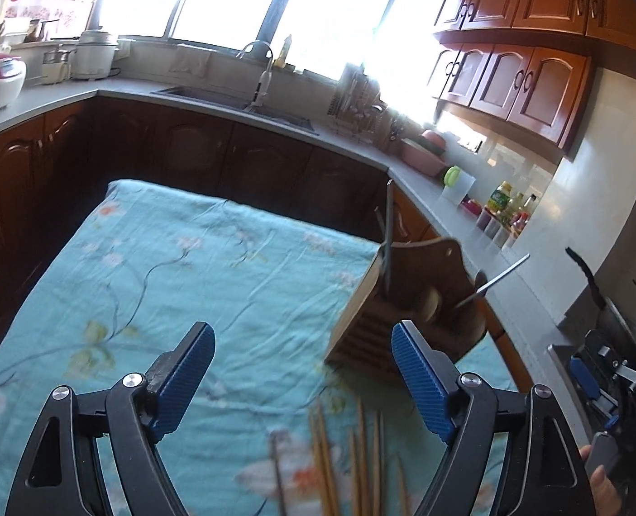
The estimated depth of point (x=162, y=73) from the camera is 120 centimeters.
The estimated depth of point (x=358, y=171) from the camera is 121 centimeters.
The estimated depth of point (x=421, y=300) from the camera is 29 centimeters.
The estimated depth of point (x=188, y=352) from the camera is 9 centimeters.
